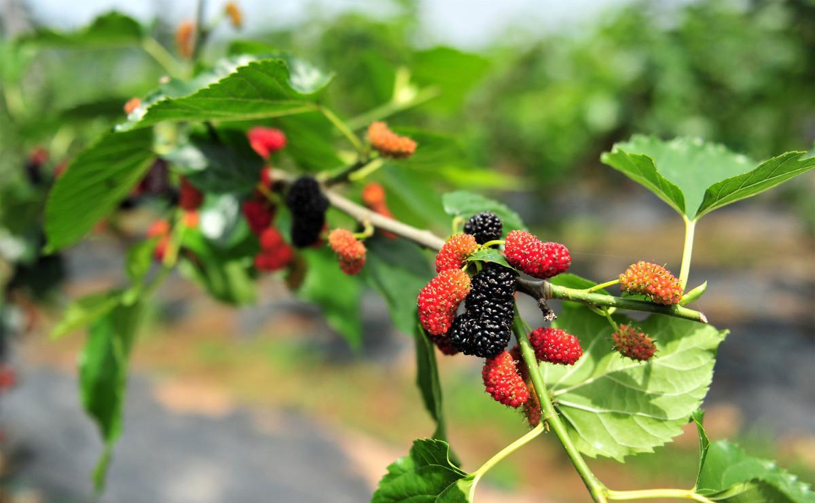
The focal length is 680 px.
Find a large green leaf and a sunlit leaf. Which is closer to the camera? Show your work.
Large green leaf: at (244, 94), depth ≈ 24.5 cm
Sunlit leaf: at (96, 184), depth ≈ 30.0 cm
Depths: 24.5 < 30.0
Closer: large green leaf
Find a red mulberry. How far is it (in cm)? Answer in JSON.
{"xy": [441, 299], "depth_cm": 20.5}
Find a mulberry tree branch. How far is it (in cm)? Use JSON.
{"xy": [523, 283], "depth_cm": 20.8}
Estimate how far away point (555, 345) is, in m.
0.208
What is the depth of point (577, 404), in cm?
23.4
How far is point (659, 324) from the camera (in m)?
0.239
